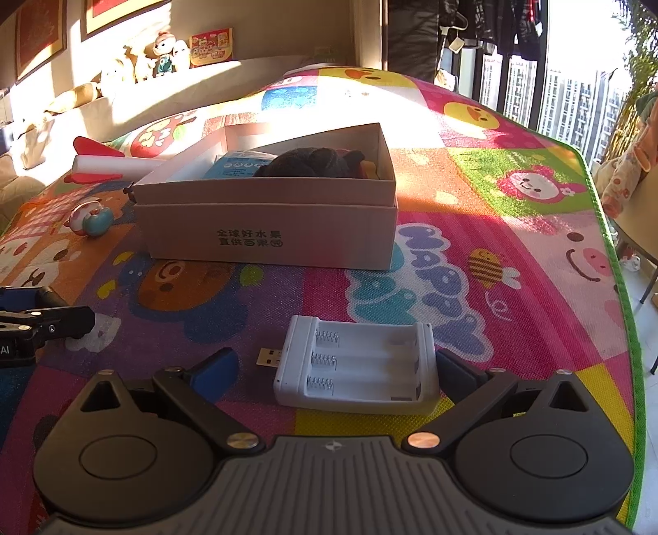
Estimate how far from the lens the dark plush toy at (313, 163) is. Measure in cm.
21.7 centimeters
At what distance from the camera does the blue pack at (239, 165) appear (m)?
0.275 meters
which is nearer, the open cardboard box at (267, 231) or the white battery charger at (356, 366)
the white battery charger
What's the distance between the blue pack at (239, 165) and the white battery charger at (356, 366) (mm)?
232 millimeters
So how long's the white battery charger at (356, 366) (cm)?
6.5 centimeters
